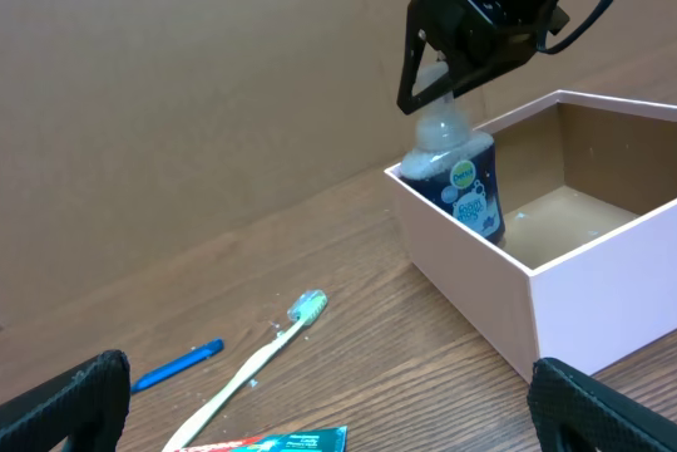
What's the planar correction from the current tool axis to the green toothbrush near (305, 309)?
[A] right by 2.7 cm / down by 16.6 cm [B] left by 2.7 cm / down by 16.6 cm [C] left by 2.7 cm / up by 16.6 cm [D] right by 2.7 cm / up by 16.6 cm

[B]

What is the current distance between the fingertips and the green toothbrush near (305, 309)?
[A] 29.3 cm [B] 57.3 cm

[A]

